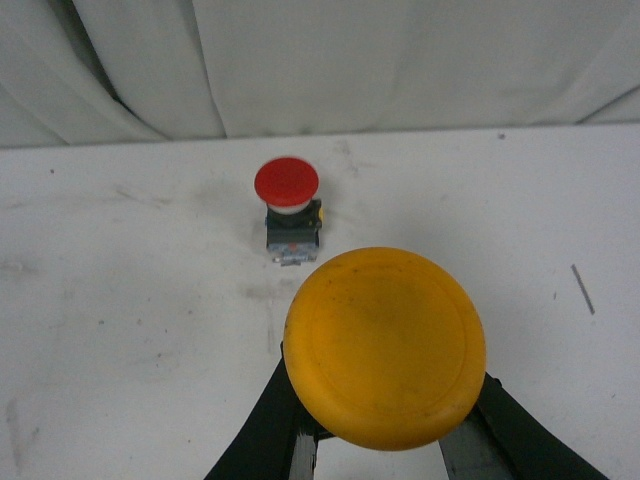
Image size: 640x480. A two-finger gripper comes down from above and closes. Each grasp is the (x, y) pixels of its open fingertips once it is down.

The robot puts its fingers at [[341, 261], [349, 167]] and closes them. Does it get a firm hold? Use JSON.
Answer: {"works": false, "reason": "misses"}

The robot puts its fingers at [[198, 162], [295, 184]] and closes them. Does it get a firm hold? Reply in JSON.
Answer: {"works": false, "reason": "finger_hits_object"}

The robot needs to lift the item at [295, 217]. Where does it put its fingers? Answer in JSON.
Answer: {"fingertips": [[249, 211], [328, 202]]}

